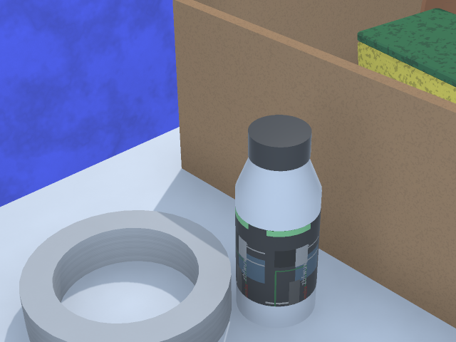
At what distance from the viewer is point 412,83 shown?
1.684 ft

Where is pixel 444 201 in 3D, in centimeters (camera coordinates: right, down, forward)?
(10.5, 1.5, 40.0)

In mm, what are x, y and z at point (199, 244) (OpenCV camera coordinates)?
(-16, 40, 451)

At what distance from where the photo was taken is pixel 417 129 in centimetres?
39.4

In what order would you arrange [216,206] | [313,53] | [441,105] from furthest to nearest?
[216,206]
[313,53]
[441,105]

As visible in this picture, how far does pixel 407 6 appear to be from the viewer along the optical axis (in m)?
0.66

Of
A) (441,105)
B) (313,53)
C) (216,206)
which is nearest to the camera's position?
(441,105)

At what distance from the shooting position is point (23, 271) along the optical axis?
1.426 feet

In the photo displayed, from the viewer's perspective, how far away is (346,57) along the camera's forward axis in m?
0.63

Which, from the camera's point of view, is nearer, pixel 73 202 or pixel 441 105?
pixel 441 105

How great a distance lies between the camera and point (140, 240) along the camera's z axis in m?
0.47

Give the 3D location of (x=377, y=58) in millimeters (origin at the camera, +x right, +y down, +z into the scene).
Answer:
(97, -73, 539)

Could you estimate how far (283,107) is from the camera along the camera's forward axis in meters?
0.46

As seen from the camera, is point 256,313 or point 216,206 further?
point 216,206

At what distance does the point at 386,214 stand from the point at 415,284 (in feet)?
0.14

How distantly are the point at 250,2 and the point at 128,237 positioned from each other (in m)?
0.17

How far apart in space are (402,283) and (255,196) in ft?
0.35

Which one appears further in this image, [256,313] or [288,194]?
[256,313]

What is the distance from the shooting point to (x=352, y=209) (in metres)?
0.45

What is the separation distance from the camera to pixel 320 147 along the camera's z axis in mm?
449

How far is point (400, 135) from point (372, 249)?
0.249 feet

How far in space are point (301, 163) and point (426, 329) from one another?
0.383ft

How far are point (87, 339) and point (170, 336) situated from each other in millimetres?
39
